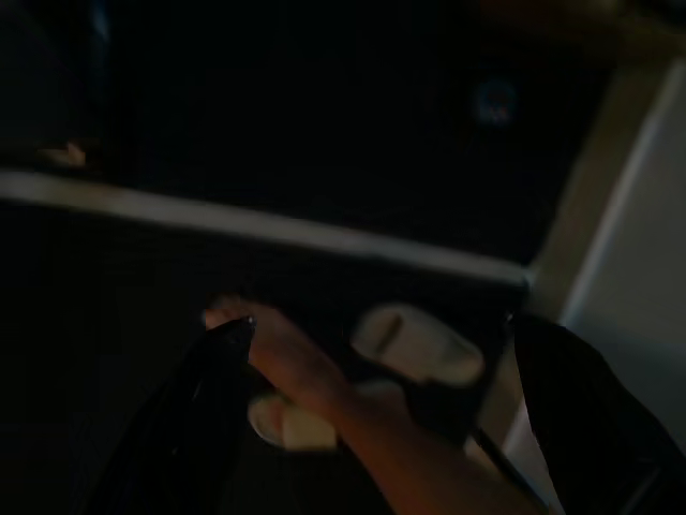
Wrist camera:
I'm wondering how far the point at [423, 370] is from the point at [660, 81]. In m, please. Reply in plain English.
I'd say 0.487 m.

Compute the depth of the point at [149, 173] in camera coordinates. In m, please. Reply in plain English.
Depth: 0.509 m.

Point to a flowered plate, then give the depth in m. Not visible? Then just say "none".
none

